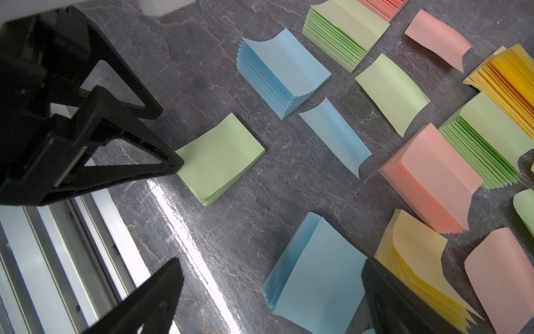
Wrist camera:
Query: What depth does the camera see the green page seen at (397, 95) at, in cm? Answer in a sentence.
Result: The green page seen at (397, 95) is at a depth of 22.6 cm.
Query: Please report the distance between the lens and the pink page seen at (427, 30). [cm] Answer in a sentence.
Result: In this image, the depth of the pink page seen at (427, 30) is roughly 24.7 cm.
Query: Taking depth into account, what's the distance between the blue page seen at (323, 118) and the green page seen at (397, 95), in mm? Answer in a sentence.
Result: The segment joining the blue page seen at (323, 118) and the green page seen at (397, 95) has a length of 97 mm.
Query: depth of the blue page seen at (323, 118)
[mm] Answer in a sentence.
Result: The blue page seen at (323, 118) sits 216 mm from the camera.
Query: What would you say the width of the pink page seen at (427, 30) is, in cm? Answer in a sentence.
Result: Measured across, the pink page seen at (427, 30) comes to 3.7 cm.
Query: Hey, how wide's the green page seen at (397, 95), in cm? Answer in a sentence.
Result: To fit around the green page seen at (397, 95), the fingers should spread 5.0 cm.
